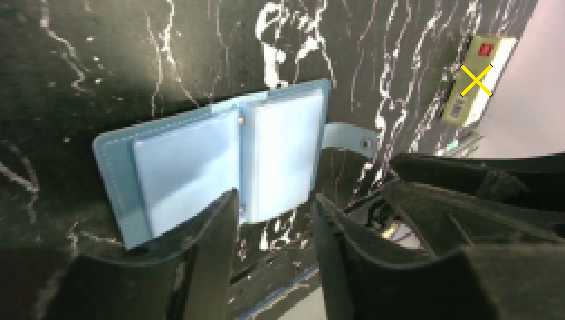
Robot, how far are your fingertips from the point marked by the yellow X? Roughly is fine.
0.35 m.
